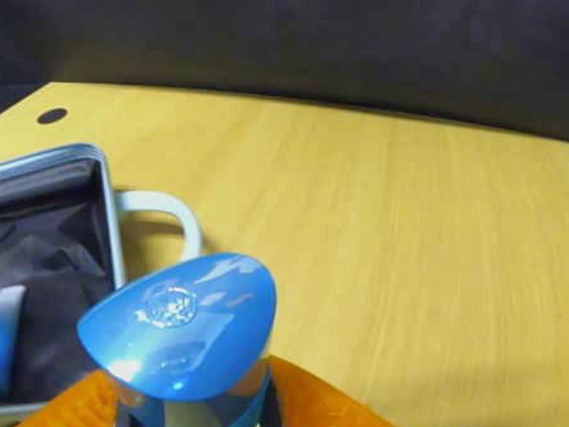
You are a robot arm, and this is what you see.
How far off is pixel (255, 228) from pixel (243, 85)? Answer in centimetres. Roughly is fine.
30 centimetres
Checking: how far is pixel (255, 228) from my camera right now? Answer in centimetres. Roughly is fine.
41 centimetres
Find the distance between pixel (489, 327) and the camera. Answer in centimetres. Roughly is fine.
31 centimetres
